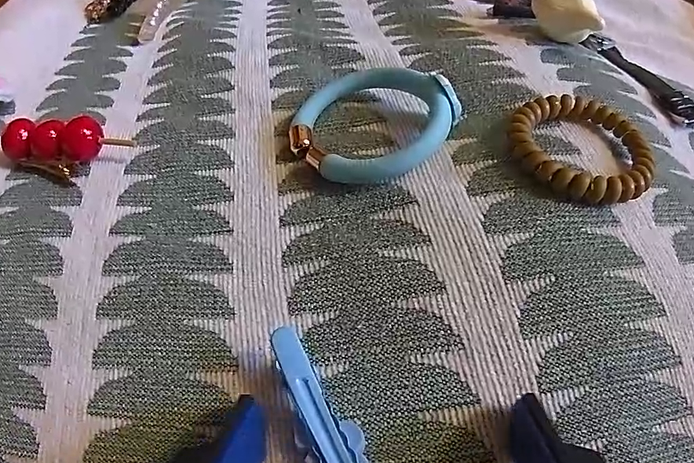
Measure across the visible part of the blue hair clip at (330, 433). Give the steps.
Actual size ≈ 1.5 cm
Opposite edges: (298, 447), (355, 423)
Apparent size = √((355 - 298)² + (447 - 423)²) = 62 px
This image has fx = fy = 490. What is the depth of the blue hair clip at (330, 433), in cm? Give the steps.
Depth = focal length × actual size / apparent size = 490 × 1.5 / 62 = 11.9 cm
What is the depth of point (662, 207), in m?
0.156
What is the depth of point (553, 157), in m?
0.163
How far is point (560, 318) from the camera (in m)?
0.132
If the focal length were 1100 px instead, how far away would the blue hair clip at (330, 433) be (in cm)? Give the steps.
Depth = focal length × actual size / apparent size = 1100 × 1.5 / 62 = 26.6 cm
